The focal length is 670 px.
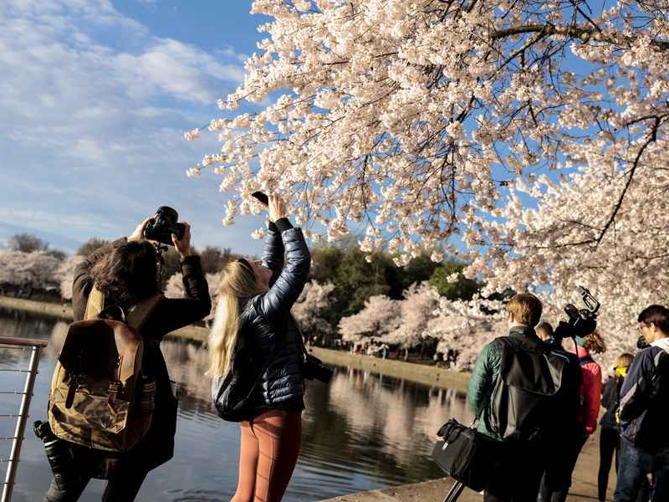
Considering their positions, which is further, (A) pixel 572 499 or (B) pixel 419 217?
(B) pixel 419 217

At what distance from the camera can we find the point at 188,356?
26.2 m

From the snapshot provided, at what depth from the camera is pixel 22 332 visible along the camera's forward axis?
25723mm

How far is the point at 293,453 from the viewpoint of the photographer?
8.81 feet

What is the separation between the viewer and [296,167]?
20.5 ft

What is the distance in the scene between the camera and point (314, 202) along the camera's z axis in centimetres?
671

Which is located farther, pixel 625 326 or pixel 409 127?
pixel 625 326

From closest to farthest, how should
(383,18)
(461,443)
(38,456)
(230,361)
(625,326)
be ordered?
(230,361) < (461,443) < (383,18) < (38,456) < (625,326)

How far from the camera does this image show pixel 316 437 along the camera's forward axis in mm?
11022

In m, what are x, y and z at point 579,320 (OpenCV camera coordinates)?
(1.45, 0.41, 4.00)

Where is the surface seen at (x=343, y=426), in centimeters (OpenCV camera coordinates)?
(17, 334, 1279)

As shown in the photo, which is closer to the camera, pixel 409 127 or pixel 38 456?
pixel 409 127

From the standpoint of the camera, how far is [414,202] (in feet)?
22.2

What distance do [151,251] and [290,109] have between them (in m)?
4.35

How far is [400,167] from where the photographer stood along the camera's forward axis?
6.34 metres

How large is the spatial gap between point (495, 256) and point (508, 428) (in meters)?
4.76

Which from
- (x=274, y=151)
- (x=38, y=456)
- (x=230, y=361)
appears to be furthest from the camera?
(x=38, y=456)

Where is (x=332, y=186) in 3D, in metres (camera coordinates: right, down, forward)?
(-0.02, -0.63, 6.61)

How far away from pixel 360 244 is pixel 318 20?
240 centimetres

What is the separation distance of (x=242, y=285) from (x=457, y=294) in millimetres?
42570

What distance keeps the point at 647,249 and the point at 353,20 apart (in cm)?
559

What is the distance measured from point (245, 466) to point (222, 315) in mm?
620

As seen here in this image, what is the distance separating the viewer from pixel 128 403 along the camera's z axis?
2156 millimetres
